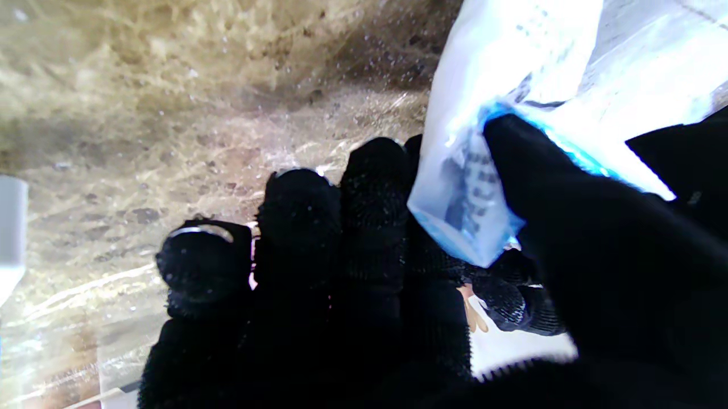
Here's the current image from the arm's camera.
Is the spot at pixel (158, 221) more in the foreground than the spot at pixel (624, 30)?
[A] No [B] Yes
[B] Yes
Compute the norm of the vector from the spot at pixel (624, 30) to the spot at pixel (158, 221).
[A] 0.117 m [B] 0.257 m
[B] 0.257 m
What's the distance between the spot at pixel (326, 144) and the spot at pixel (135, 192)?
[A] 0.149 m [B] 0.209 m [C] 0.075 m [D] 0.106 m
[C] 0.075 m
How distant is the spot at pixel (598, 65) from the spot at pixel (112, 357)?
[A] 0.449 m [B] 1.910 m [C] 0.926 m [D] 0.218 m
[A] 0.449 m
